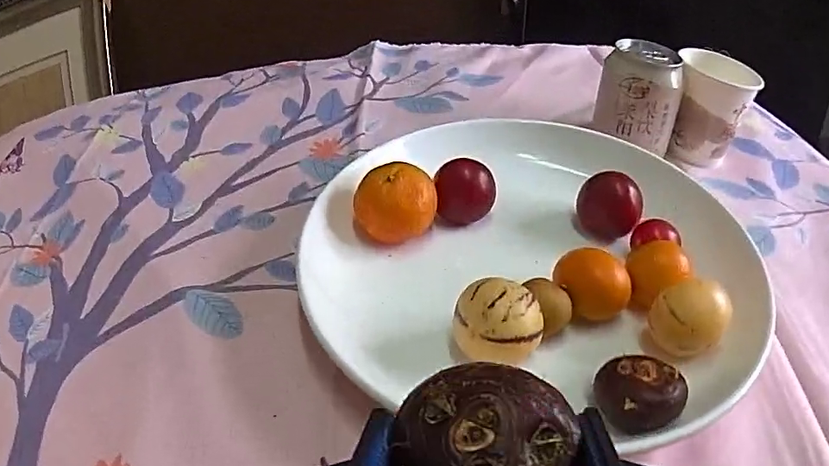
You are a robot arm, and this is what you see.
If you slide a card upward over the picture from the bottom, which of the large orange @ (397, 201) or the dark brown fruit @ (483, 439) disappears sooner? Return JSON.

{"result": "the dark brown fruit"}

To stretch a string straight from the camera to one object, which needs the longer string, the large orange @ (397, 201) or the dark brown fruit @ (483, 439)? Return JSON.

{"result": "the large orange"}

